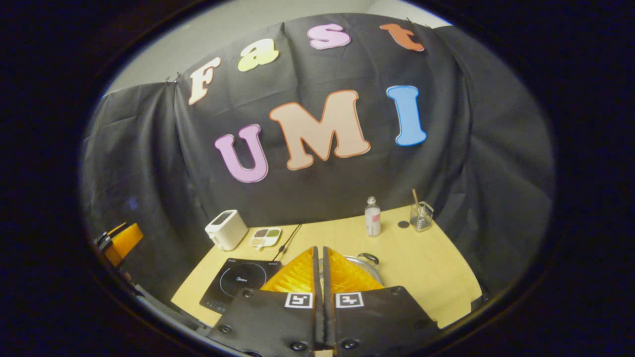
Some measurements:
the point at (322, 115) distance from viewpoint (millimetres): 603
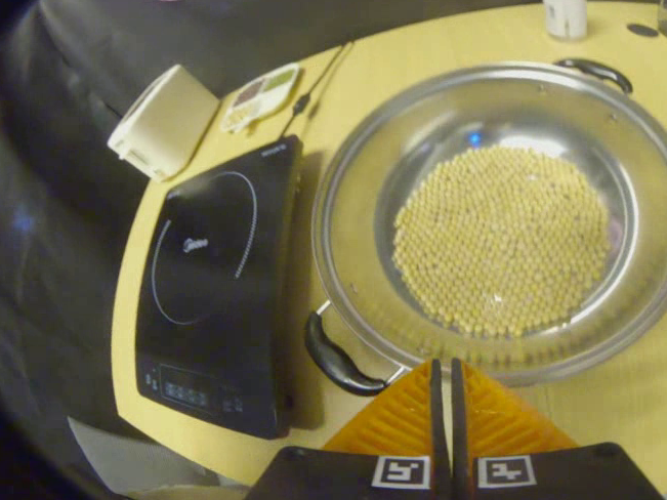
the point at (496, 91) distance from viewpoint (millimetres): 235
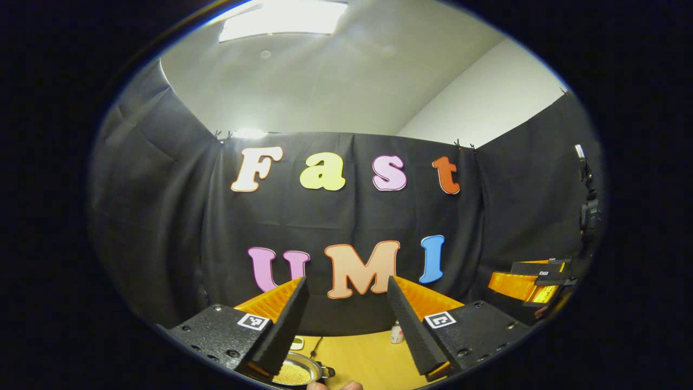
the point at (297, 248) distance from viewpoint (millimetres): 724
